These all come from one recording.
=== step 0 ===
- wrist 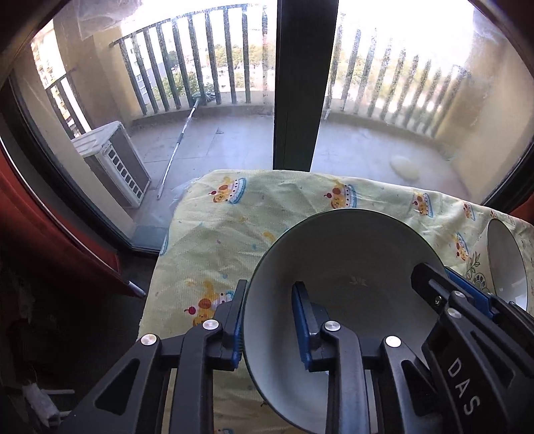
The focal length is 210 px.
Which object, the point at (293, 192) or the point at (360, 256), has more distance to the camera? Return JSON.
{"result": "point at (293, 192)"}
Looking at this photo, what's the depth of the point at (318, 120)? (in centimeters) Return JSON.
{"result_cm": 28.1}
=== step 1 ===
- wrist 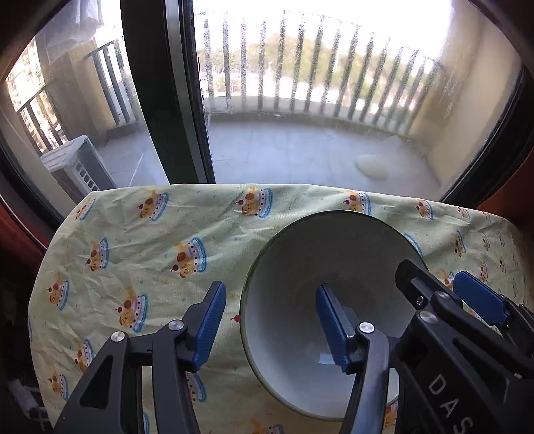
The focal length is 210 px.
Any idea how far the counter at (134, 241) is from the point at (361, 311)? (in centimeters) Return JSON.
{"result_cm": 21.9}
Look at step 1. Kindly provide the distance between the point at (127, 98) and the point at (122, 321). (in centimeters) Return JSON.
{"result_cm": 219.4}
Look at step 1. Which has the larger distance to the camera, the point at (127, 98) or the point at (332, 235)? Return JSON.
{"result": "point at (127, 98)"}
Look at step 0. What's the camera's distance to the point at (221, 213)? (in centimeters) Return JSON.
{"result_cm": 18.1}
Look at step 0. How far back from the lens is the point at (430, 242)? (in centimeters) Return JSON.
{"result_cm": 17.7}
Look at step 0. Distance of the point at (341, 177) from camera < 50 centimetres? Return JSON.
{"result": true}
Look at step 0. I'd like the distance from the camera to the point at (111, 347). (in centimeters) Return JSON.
{"result_cm": 64.8}
